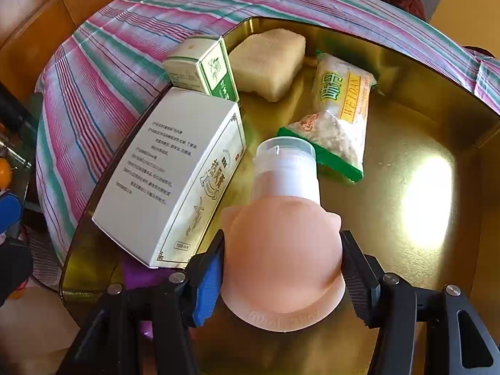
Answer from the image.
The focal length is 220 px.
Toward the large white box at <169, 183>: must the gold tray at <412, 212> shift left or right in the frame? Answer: left
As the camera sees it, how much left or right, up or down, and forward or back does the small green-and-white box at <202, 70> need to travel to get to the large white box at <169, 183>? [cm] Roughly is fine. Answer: left 1; down 6; back 2
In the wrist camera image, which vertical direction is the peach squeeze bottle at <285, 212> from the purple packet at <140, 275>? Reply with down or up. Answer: up
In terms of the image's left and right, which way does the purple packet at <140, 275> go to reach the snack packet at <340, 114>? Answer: right
